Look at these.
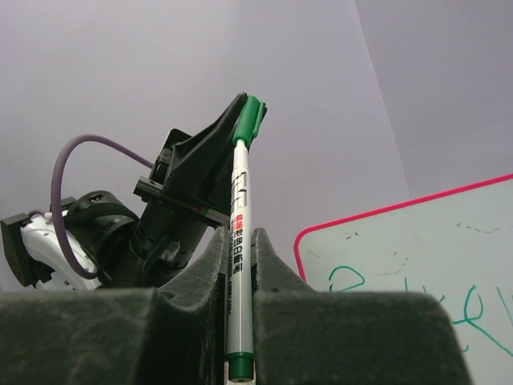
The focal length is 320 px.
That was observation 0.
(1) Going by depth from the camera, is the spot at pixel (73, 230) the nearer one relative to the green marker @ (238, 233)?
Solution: no
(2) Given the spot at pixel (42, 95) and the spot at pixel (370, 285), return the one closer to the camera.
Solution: spot at pixel (370, 285)
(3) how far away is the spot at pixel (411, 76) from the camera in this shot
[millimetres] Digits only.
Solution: 761
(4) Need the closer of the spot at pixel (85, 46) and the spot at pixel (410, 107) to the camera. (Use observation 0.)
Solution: spot at pixel (85, 46)
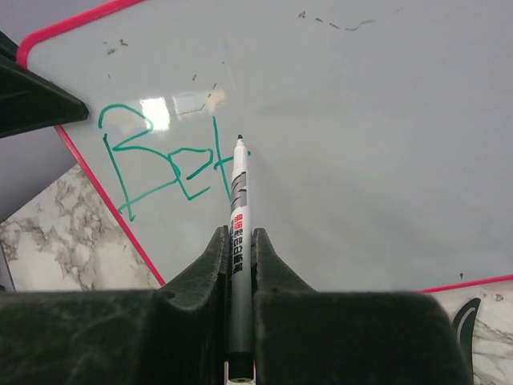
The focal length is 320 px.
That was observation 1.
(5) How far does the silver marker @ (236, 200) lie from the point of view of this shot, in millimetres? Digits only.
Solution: 152
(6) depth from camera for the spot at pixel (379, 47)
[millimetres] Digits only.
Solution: 190
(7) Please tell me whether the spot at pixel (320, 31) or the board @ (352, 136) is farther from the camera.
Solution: board @ (352, 136)
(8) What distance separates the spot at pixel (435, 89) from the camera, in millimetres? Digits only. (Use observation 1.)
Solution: 202
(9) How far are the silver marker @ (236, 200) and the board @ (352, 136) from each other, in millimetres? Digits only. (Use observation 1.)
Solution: 112
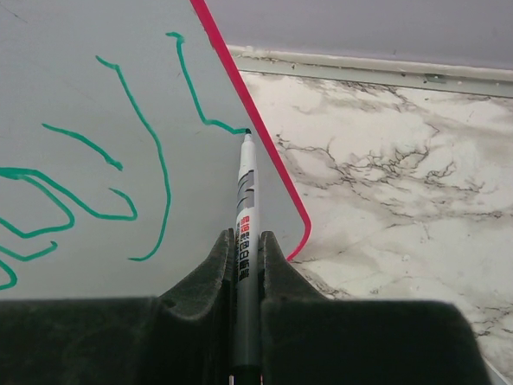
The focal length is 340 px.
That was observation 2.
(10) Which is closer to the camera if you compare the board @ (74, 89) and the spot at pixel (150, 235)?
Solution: board @ (74, 89)
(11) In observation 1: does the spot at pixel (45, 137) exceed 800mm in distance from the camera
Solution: no
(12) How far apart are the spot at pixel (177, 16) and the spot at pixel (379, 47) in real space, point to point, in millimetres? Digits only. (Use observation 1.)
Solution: 123
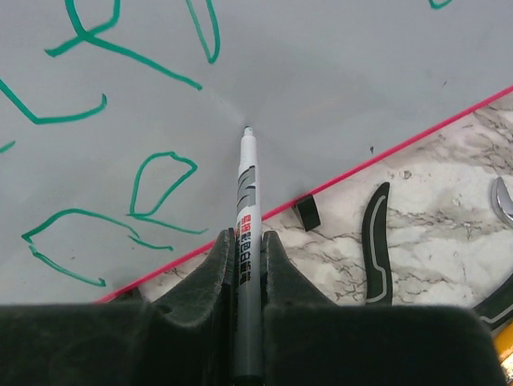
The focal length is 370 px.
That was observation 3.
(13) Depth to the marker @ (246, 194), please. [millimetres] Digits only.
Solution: 155
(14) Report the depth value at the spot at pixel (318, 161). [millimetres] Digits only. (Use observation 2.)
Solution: 334
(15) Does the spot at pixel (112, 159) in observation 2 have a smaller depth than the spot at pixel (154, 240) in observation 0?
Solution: yes
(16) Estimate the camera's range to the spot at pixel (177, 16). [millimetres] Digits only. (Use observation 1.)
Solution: 185
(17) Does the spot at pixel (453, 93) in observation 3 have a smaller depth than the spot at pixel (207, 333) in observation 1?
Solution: no
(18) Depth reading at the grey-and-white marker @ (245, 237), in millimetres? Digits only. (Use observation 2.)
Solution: 133
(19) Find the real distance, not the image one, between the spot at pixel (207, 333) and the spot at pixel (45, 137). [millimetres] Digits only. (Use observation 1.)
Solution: 675
